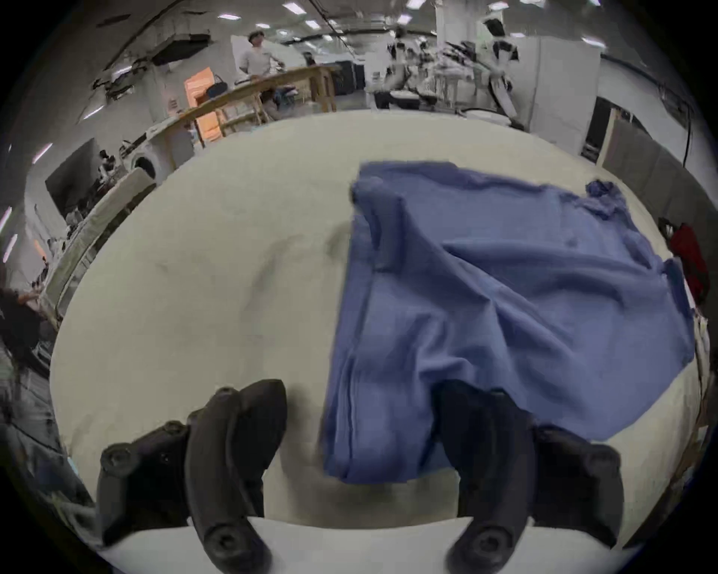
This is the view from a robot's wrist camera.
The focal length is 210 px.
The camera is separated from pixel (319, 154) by 0.313 m.
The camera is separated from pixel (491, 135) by 0.406 m.
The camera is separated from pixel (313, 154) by 0.315 m.
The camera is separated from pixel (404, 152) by 0.289 m.
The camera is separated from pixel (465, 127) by 0.432 m.
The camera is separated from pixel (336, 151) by 0.313 m.
